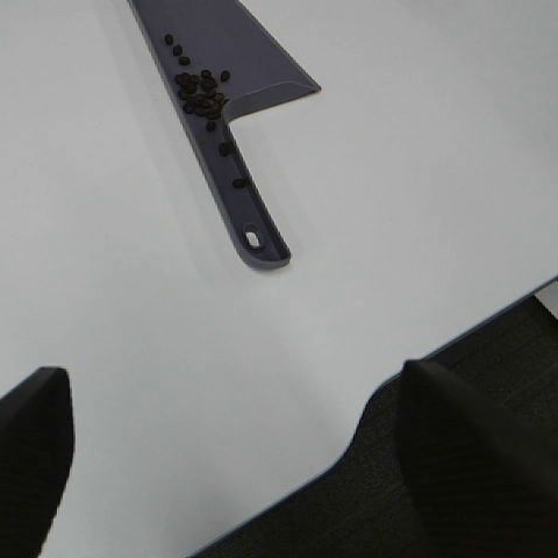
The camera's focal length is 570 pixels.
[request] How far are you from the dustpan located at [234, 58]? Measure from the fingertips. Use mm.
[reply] From the end effector fingertips to the dustpan located at [234, 58] it is 384 mm.
